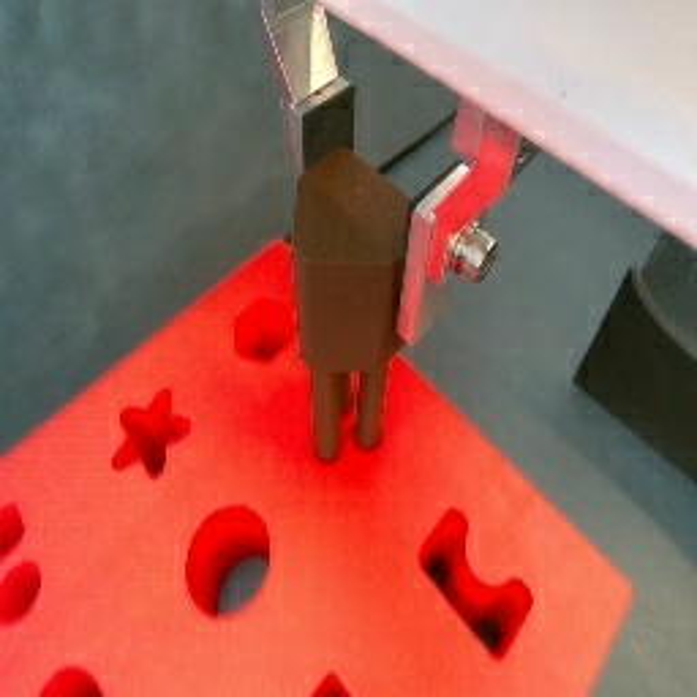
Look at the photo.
1. Camera distance of the point at (483, 407) in centimetres? Leave out the unit.
27
2. Camera distance of the point at (439, 360) in centimetres? Leave out the unit.
29
3. Camera distance of the point at (562, 643) in centimetres? Leave out the unit.
16
4. Camera distance of the point at (466, 464) in centimetres? Leave out the unit.
20
5. Camera distance of the point at (325, 393) in centimetres? Leave out the unit.
16
6. Camera distance of the point at (456, 592) in centimetres? Leave out the unit.
19
7. If I'm looking through this camera, how far away is the point at (434, 545) in centimetres? Leave out the unit.
20
